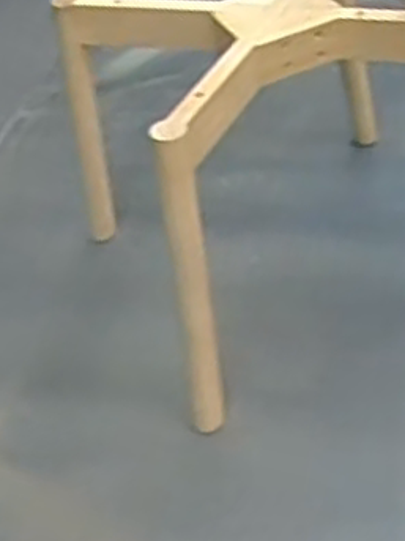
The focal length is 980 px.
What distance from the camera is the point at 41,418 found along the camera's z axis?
1.33m

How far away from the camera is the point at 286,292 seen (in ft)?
4.66

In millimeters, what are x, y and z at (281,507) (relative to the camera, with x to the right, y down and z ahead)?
(94, 277, 1177)

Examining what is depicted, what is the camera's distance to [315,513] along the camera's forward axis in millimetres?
1168

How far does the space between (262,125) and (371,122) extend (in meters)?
0.19

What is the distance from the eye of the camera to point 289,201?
159.3cm

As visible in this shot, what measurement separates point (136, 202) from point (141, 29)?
1.353ft

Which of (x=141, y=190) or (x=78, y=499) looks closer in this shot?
(x=78, y=499)

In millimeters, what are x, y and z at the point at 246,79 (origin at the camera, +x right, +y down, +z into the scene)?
(50, -218, 1105)

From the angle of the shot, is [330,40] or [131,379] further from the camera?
[131,379]

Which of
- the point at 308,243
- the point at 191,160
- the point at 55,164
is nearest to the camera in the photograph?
the point at 191,160

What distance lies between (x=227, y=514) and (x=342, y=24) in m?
0.60

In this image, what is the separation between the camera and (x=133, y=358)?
1.34m

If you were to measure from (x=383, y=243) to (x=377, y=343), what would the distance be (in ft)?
0.67

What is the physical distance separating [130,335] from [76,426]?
0.15m

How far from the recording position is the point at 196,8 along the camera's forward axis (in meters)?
1.23

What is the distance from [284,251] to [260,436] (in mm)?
342

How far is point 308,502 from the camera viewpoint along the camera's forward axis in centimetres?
117.9

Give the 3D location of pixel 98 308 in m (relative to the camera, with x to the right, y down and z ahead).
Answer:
(-0.157, 0.056, 1.515)

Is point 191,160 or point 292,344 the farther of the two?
point 292,344

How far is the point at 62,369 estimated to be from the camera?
1443mm

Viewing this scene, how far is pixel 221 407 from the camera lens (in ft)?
4.17

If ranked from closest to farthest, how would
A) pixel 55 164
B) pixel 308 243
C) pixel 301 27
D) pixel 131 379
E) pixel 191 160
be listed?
pixel 191 160 → pixel 301 27 → pixel 131 379 → pixel 308 243 → pixel 55 164
